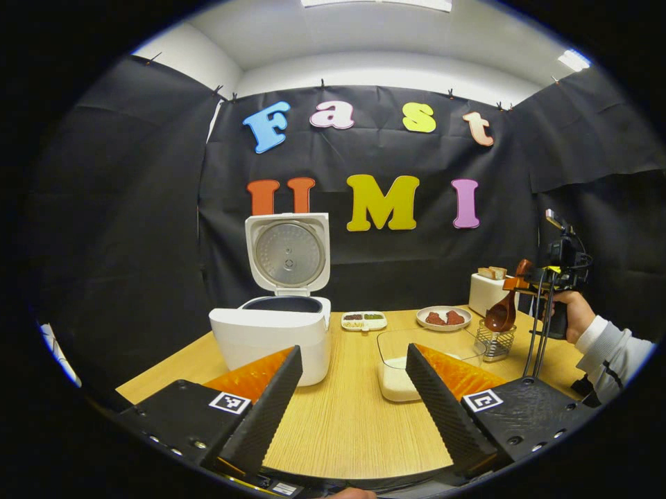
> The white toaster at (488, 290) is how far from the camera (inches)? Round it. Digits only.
23
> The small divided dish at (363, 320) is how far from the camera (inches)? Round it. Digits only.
27
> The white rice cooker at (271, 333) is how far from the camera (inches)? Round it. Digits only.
12
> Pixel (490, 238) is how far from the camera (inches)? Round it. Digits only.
34
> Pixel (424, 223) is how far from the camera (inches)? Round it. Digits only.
37
